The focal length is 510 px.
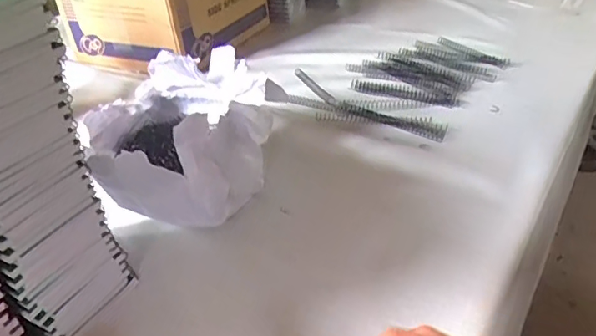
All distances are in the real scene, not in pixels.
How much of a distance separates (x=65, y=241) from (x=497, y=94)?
623mm

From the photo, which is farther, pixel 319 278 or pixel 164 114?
pixel 164 114

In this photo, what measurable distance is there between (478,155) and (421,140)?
7.3 centimetres

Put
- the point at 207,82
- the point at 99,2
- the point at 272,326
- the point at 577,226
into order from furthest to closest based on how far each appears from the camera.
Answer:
the point at 577,226 > the point at 99,2 > the point at 207,82 > the point at 272,326

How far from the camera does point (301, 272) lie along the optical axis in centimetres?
49.4

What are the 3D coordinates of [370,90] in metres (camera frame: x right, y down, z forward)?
(0.113, -0.121, 0.797)

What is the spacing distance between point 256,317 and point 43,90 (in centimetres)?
25.0

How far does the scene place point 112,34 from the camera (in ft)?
2.967

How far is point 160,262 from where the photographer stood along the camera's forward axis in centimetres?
52.3

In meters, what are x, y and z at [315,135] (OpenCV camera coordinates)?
(0.023, -0.044, 0.690)

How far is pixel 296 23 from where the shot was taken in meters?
1.113

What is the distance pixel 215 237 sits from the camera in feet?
1.790

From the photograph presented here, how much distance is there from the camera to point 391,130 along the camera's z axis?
679mm

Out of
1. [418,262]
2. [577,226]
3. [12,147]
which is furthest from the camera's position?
[577,226]

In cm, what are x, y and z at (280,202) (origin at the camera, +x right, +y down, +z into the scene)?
(-2.0, 4.0, 58.1)

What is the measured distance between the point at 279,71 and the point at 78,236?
1.728 ft

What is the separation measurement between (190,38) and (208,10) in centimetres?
6.2

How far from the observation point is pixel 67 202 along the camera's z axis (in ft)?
1.356

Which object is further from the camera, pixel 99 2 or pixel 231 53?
pixel 99 2

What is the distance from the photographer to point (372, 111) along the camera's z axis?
2.350ft

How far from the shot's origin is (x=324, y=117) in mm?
721

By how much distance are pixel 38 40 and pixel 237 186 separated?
261 millimetres

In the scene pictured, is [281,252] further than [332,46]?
No
